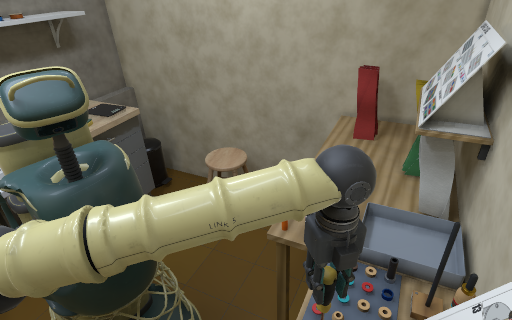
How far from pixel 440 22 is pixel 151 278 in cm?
170.3

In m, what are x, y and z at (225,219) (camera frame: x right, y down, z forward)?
(-0.036, 0.070, 0.372)

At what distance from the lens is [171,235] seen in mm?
369

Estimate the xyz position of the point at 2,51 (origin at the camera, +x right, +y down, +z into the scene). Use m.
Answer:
(-1.471, -0.630, 1.839)

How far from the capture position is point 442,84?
1.072 meters

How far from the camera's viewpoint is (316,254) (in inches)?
18.62

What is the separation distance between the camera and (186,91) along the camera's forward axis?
7.960 ft

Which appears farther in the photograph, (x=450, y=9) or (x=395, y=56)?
(x=395, y=56)

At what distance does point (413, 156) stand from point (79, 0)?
2.335 meters

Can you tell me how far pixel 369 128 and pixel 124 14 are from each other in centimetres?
193.1

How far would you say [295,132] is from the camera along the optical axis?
7.136 ft

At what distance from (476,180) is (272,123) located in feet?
4.529

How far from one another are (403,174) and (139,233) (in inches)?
50.46

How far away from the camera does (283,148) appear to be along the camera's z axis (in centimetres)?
228.2

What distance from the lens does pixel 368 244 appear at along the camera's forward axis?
103.6 cm

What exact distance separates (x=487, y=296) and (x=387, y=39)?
159.5 centimetres

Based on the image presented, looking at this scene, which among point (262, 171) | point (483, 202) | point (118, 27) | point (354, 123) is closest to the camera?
point (262, 171)

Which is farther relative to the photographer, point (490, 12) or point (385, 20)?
point (385, 20)

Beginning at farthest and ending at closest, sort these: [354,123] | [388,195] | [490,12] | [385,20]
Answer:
[354,123] > [385,20] > [490,12] > [388,195]

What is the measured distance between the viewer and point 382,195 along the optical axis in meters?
1.261

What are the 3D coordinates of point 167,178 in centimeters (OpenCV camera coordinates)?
(-76.1, 15.9, 272.6)

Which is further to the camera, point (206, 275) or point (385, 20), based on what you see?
point (206, 275)

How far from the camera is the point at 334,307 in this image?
0.846 meters
